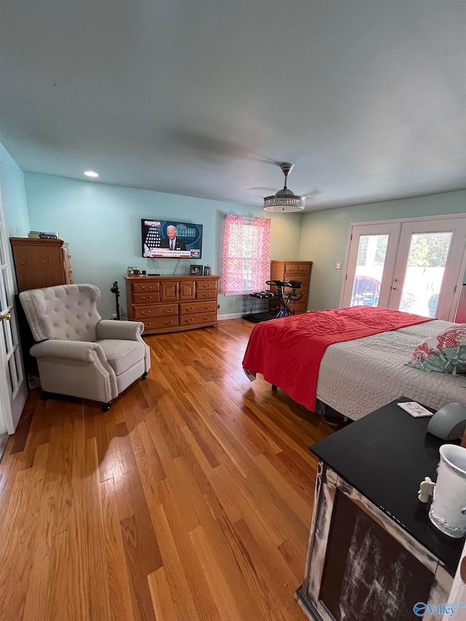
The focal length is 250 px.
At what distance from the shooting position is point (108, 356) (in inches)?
89.5

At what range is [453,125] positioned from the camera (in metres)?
1.89

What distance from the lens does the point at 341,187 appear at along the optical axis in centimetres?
363

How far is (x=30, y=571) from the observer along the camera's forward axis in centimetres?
111

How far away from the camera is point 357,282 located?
4.95m

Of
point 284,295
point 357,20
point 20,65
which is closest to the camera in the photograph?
point 357,20

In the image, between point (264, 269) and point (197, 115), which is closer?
point (197, 115)

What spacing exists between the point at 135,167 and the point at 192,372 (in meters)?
2.57

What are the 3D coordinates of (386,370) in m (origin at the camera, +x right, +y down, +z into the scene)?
(1.00, 0.39, 1.64)

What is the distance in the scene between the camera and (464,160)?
2510 millimetres

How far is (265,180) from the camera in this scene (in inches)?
134

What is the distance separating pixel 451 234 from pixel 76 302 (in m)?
5.06

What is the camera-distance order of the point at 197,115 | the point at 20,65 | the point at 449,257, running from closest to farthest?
the point at 20,65 < the point at 197,115 < the point at 449,257

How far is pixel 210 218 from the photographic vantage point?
4.89m

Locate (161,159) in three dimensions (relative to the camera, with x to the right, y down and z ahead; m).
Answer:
(-0.79, -1.66, 2.78)

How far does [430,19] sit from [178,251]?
398 centimetres

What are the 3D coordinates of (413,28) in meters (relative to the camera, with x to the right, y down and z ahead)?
(0.79, -1.24, 1.11)

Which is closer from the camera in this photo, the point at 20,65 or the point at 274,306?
the point at 20,65

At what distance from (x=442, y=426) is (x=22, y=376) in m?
3.04

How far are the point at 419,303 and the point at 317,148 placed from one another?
3.18 metres

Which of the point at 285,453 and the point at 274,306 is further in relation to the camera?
the point at 274,306

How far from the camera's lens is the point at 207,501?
1456 mm

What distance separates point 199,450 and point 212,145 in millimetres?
2617
